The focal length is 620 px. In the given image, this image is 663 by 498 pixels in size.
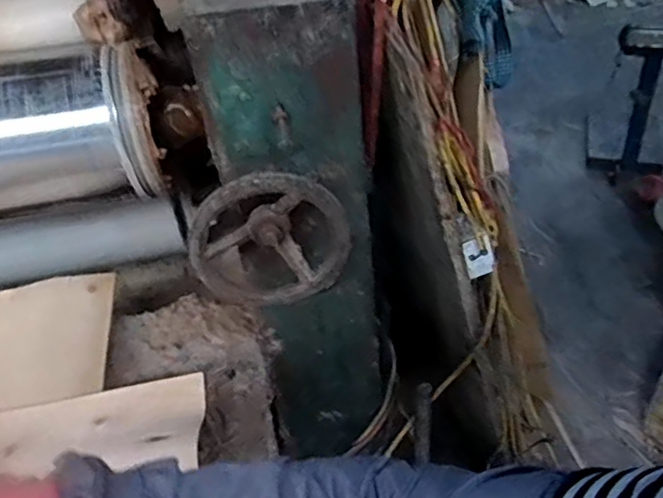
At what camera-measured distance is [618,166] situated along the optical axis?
2.603 m

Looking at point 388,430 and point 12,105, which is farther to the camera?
point 388,430

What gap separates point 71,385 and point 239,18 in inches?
18.94

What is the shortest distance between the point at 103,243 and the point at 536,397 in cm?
116.2

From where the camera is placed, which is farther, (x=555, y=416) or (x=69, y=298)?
(x=555, y=416)

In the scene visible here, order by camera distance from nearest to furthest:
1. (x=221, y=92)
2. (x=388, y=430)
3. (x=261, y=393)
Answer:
(x=221, y=92), (x=261, y=393), (x=388, y=430)

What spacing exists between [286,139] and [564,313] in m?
1.578

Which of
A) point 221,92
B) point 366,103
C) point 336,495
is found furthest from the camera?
point 366,103

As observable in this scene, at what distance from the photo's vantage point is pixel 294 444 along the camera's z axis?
0.963m

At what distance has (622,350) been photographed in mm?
1870

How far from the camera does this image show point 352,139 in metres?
0.670

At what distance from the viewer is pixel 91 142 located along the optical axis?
0.820 meters

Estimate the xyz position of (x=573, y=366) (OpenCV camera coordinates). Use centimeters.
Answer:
(70.8, 34.3, 175.4)

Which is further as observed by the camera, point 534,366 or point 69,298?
point 534,366

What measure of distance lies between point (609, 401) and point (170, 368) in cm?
132.5

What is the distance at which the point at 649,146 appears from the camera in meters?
2.492

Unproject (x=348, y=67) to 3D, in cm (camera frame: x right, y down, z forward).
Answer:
(1.8, -17.9, 61.9)

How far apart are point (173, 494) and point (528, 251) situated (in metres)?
2.044

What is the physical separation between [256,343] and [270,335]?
2.2 cm

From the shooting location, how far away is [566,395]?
5.445 ft

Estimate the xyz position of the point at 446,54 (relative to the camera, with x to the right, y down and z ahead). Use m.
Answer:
(0.137, -0.230, 0.731)

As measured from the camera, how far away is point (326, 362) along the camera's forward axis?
2.891 ft

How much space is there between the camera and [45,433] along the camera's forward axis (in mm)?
721
